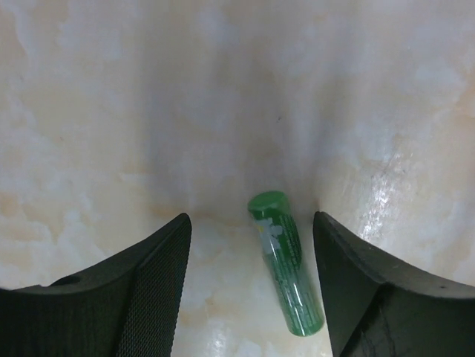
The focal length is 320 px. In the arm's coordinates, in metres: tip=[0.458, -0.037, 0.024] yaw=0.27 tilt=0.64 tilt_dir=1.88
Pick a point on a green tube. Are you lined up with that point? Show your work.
Green tube: pixel (269, 204)
Where the gripper would land if lowered straight down: (251, 220)
Error right in the image: about 0.007 m
Error up in the image: about 0.008 m
Image right, in the arm's axes = (cos(yaw), sin(yaw)) = (cos(0.27), sin(0.27)) = (0.964, 0.267)
Image up, in the arm's axes = (-sin(yaw), cos(yaw)) = (-0.267, 0.964)
Move = error right * image right + error up * image up = 0.007 * (0.964, 0.267) + 0.008 * (-0.267, 0.964) = (0.005, 0.010) m
Goal = tip + move = (0.458, -0.037) + (0.005, 0.010) = (0.463, -0.027) m
Distance to move = sqrt(0.005^2 + 0.010^2) = 0.011 m
Lined up (within 0.02 m)? 0.011 < 0.02, so yes
